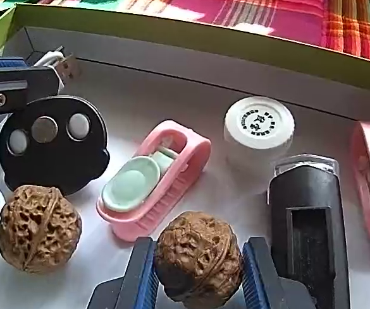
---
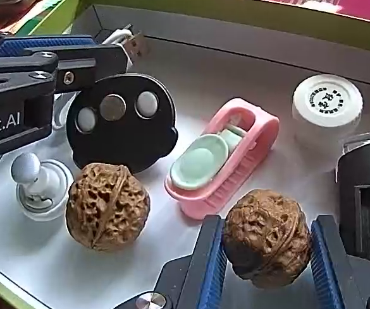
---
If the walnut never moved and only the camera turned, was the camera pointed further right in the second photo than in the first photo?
no
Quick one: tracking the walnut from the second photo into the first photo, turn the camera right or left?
left
